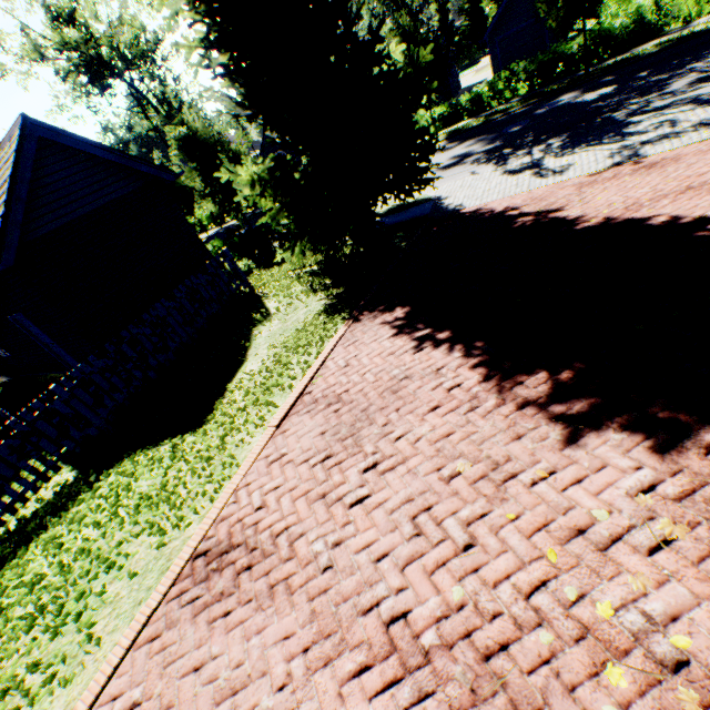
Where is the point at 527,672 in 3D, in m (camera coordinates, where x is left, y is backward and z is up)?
(-1.10, -2.27, -2.03)

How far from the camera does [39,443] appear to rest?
6.46 meters

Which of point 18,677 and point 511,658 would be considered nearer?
point 511,658

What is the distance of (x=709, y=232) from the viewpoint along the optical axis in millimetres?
5297

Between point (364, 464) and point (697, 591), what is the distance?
2.84m

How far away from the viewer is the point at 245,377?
24.7ft

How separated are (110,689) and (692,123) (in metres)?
15.8

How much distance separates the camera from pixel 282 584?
343 cm

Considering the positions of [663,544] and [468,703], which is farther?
[663,544]

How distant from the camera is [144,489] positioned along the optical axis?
5.61 meters

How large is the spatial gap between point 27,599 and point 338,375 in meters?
5.06

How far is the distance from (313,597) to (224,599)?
1.02 meters

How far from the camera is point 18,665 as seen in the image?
152 inches

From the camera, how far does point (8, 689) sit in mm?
3697

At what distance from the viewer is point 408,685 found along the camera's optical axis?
2465 millimetres

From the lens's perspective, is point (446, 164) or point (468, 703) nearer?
point (468, 703)

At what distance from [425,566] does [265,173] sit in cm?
917

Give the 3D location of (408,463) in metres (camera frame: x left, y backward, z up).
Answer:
(-0.60, -3.96, -1.21)

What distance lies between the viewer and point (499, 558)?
284 cm

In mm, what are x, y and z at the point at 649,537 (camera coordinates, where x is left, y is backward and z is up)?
(-2118, -2553, -1312)

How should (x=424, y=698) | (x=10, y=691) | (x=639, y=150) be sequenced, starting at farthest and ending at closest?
(x=639, y=150)
(x=10, y=691)
(x=424, y=698)

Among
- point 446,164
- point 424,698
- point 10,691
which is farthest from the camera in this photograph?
point 446,164

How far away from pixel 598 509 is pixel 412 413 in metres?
2.19
